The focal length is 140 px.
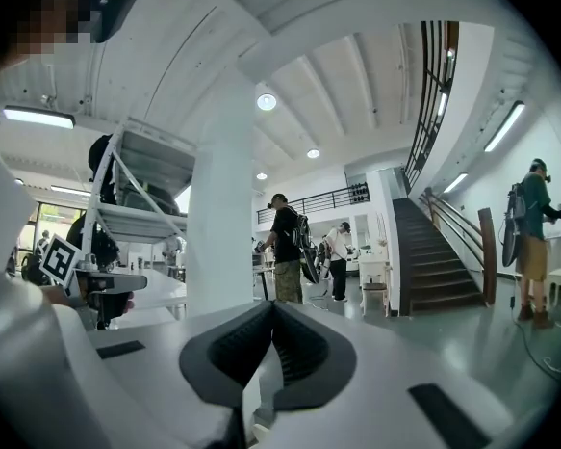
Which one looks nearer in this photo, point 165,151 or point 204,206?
point 204,206

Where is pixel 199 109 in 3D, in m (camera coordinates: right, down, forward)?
(-0.741, -1.076, 1.032)

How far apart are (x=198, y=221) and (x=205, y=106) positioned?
1.22 m

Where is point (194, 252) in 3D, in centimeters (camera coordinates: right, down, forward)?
(-36.3, 12.0, 55.3)

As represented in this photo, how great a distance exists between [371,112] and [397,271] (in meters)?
5.55

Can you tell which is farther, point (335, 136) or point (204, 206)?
point (335, 136)

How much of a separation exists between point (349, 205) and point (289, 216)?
4.65m

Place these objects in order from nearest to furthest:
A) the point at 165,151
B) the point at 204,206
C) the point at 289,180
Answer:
the point at 204,206 < the point at 165,151 < the point at 289,180

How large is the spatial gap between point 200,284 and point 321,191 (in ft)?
20.43

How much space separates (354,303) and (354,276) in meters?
2.53

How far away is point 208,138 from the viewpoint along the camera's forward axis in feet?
2.10

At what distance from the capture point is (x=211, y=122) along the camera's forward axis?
0.67 metres

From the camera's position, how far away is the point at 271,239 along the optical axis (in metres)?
1.73

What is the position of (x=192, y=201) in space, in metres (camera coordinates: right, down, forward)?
(-0.413, -0.108, 0.617)

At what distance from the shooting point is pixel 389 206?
67.34 inches

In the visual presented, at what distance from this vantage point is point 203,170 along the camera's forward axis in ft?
1.98

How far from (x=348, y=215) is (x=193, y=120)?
221.78 inches

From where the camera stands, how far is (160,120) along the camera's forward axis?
1191 millimetres

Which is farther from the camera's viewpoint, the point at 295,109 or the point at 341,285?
the point at 295,109

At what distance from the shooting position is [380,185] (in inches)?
72.02

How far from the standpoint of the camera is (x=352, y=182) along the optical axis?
5914mm

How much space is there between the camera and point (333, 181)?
5927 mm

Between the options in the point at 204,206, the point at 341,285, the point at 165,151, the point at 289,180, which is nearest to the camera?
the point at 204,206
